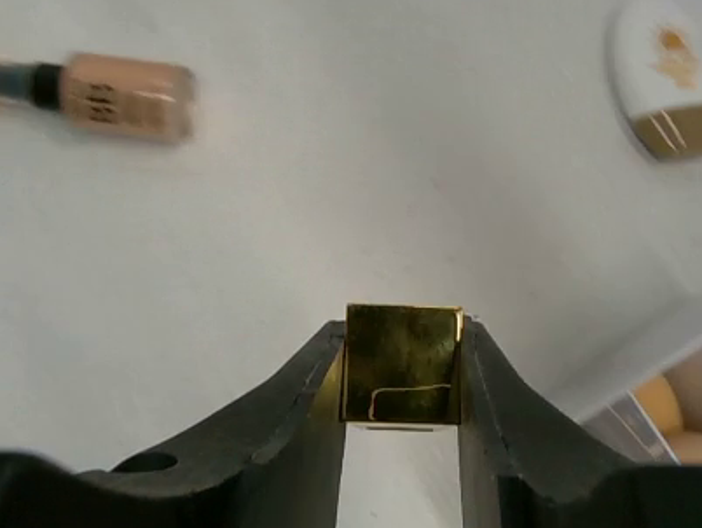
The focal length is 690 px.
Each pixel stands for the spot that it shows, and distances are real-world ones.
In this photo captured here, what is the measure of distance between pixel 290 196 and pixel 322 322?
67 millimetres

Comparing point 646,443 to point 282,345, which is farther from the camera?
point 282,345

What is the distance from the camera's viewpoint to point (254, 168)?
359 millimetres

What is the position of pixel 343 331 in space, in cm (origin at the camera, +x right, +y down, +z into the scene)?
(-0.1, 1.3, 13.7)

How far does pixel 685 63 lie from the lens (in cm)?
35.3

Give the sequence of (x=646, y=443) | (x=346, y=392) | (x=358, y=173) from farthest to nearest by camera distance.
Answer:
1. (x=358, y=173)
2. (x=646, y=443)
3. (x=346, y=392)

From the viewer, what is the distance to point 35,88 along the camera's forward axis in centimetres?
33.5

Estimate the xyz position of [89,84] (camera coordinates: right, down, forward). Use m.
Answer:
(-0.118, -0.082, 0.327)

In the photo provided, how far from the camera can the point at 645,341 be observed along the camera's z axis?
310 millimetres

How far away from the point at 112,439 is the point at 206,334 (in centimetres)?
6.3

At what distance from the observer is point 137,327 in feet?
1.122

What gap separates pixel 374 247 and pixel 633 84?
0.548ft

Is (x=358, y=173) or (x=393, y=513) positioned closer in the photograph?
(x=393, y=513)

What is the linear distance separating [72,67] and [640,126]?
0.938 feet

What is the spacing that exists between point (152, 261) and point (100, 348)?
0.048m

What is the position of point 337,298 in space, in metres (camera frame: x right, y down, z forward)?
(-0.006, 0.017, 0.348)

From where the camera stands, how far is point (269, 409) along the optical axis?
0.314ft

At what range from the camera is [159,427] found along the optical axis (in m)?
0.333

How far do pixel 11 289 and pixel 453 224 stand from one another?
0.711 ft

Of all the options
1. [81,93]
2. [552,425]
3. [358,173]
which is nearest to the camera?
[552,425]

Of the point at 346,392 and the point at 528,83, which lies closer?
the point at 346,392

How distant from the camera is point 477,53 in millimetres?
376

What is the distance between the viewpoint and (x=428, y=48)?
37.5 cm
